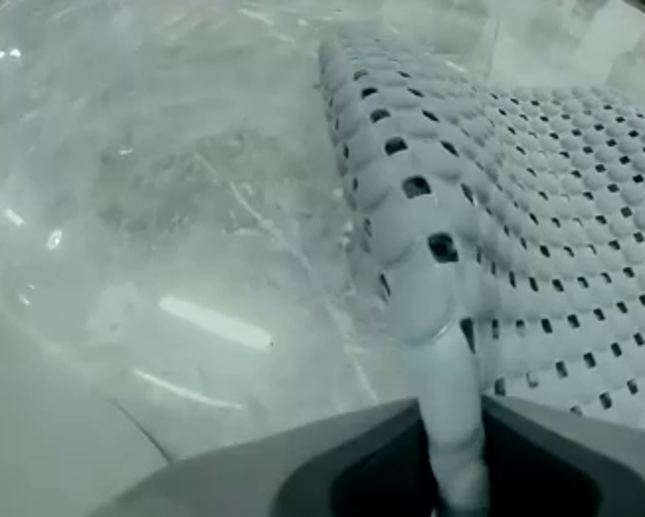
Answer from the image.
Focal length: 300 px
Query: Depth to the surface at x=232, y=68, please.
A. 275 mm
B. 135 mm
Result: A
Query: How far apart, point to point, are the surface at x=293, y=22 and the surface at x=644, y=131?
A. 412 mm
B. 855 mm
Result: A
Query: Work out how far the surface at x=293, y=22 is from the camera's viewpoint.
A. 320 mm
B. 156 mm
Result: A
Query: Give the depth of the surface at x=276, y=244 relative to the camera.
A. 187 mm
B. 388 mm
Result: A
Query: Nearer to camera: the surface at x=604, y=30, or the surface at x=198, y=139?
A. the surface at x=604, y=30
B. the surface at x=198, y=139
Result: B
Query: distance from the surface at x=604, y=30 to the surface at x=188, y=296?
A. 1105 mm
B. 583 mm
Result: A
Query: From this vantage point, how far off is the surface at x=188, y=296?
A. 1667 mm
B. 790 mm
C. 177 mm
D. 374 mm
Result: C
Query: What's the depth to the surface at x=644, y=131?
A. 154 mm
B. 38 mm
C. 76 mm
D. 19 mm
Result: A
